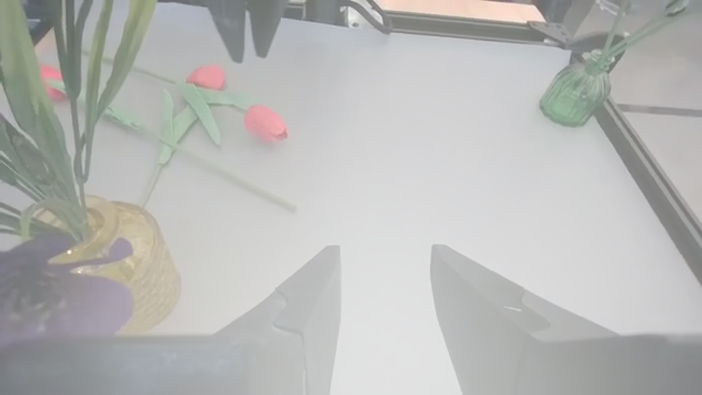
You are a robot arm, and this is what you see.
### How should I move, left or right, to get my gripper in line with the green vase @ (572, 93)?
My answer: right.

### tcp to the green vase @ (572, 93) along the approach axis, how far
About 34.8 centimetres, forward only.

